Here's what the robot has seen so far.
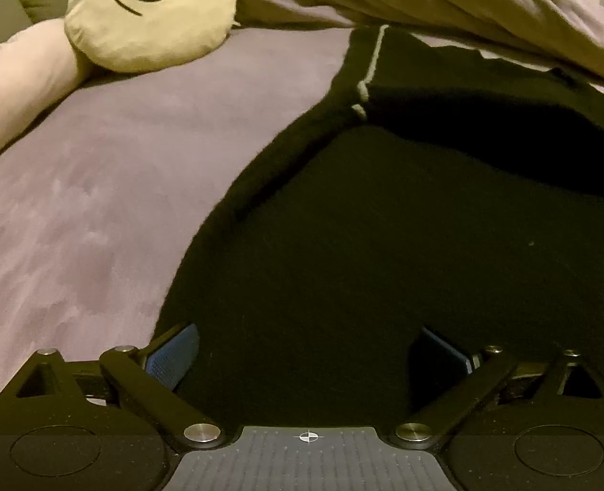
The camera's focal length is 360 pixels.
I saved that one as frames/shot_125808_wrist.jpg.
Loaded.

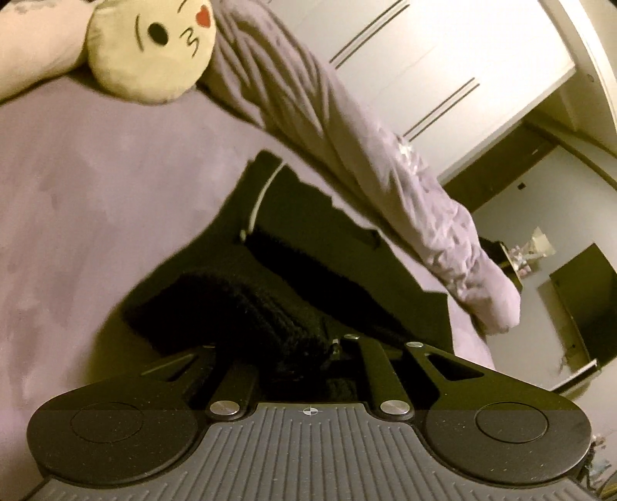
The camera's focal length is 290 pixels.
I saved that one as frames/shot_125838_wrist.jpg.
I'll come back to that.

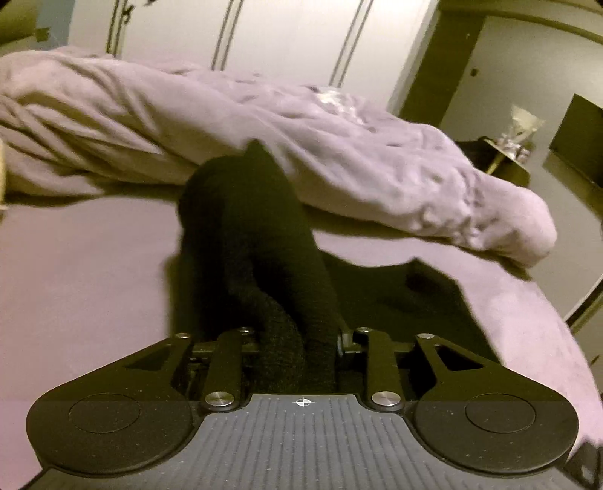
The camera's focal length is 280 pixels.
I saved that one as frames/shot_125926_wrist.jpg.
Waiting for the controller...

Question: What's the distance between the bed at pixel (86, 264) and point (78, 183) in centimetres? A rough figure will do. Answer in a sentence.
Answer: That's roughly 18 cm.

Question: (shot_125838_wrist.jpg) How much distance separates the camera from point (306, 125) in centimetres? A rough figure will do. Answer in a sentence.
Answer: It's 62 cm away.

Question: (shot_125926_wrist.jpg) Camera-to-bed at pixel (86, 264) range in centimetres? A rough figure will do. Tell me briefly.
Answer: Depth: 29 cm.

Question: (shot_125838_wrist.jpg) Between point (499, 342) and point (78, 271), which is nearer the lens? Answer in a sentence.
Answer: Point (78, 271) sits closer.

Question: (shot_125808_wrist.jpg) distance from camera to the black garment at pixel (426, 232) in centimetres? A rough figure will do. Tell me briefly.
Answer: Depth: 18 cm.

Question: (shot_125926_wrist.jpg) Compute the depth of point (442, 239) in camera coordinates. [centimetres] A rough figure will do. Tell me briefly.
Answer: Depth: 59 cm.

